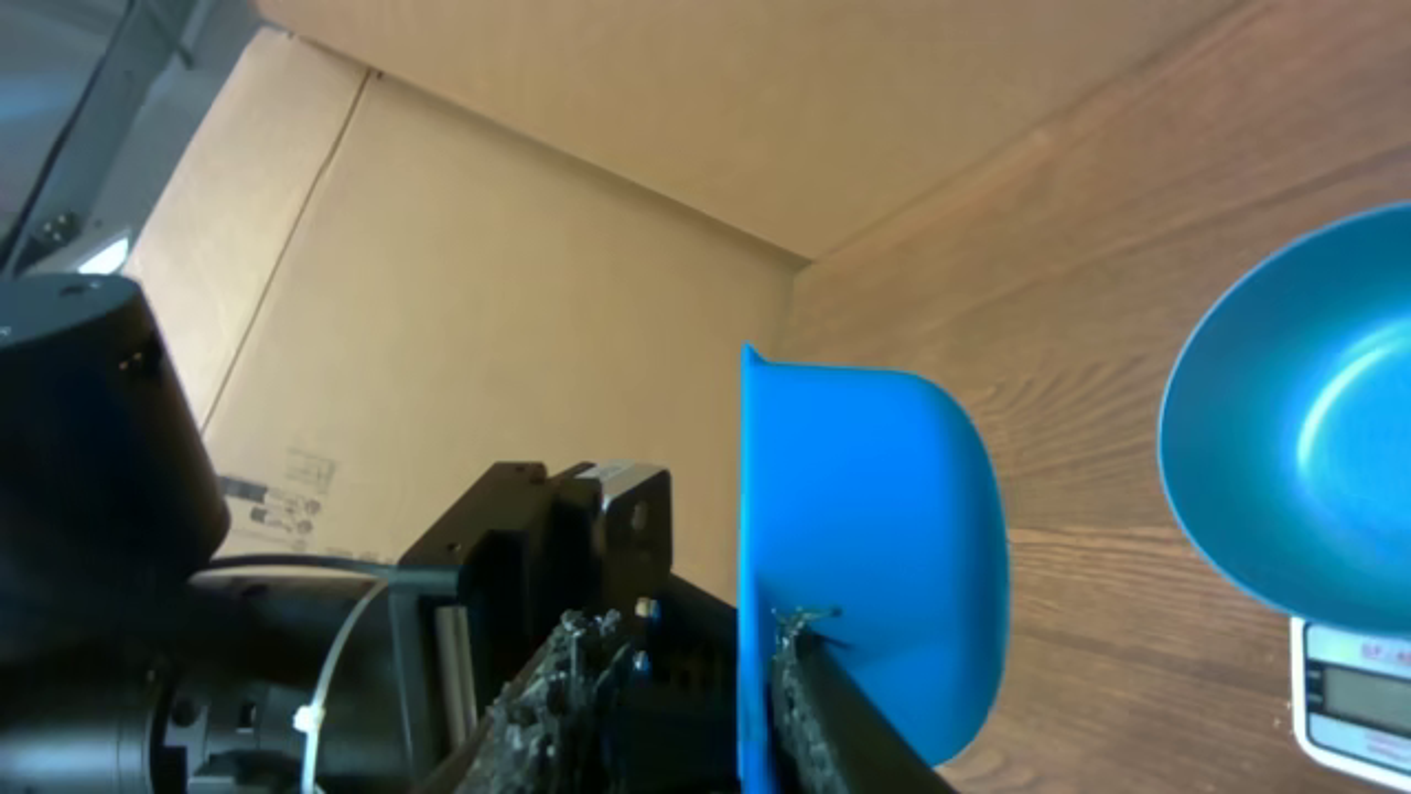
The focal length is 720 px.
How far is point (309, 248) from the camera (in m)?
0.848
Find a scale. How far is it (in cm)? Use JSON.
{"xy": [1350, 664], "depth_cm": 31.8}
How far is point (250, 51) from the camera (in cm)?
84.1
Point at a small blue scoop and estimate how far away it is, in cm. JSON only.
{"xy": [869, 495], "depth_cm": 11.9}
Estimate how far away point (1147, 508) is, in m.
0.450
